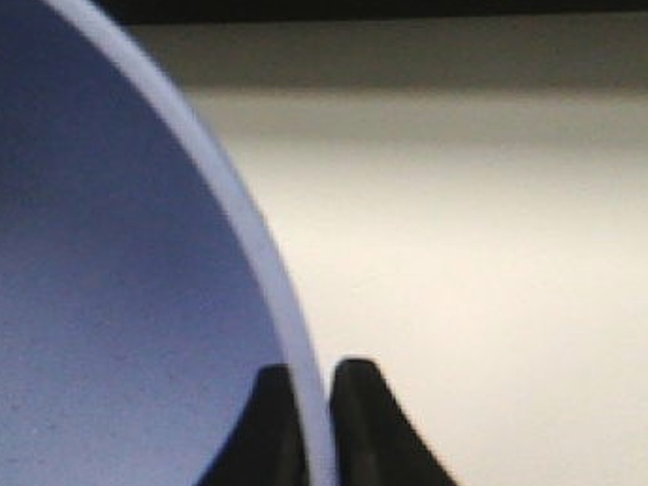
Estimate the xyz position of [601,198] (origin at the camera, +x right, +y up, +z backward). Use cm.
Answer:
(10.4, 1.7, -34.7)

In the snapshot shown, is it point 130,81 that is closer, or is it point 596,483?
point 130,81

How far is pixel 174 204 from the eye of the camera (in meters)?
0.13

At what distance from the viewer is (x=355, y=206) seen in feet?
1.24

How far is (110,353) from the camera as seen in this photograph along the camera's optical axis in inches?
5.65

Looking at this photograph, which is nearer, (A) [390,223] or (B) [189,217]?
(B) [189,217]

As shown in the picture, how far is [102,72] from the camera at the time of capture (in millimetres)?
128

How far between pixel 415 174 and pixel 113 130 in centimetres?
24.5

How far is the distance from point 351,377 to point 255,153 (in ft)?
0.94

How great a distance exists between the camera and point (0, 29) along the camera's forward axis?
0.13 metres

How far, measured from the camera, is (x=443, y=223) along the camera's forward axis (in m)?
0.37

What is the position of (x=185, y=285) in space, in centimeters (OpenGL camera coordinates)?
(-2.1, -0.6, -13.8)

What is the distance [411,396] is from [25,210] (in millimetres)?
267

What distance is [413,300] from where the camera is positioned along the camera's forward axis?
1.238ft

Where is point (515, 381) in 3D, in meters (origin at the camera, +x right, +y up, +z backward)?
(0.076, -0.054, -0.370)

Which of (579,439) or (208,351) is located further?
(579,439)

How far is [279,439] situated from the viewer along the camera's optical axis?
0.09 metres

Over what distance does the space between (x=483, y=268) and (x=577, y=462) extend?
0.273 ft

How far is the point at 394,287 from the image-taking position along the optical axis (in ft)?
1.24

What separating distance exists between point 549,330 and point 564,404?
29mm
